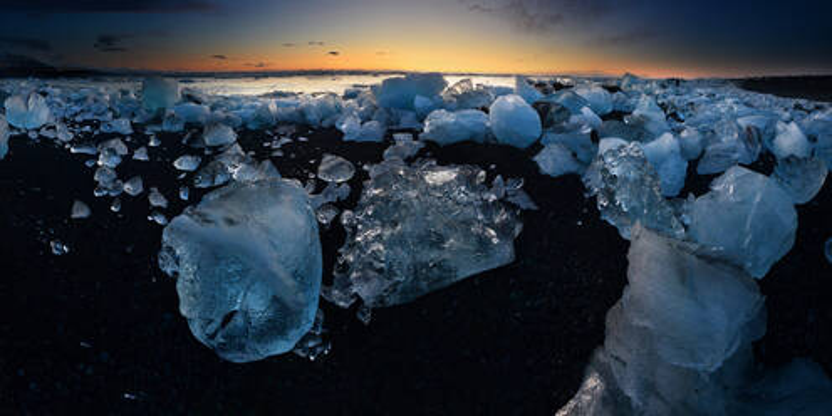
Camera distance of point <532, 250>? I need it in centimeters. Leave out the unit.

184

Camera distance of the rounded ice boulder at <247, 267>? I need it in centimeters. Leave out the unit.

169

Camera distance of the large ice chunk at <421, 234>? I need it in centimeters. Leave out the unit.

182

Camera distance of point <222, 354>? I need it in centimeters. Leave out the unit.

165

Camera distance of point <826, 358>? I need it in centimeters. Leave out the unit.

156

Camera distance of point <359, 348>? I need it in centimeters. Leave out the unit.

168

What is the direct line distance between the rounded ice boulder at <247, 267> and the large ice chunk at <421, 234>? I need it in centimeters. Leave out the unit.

65

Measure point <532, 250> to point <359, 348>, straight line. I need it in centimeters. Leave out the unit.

75

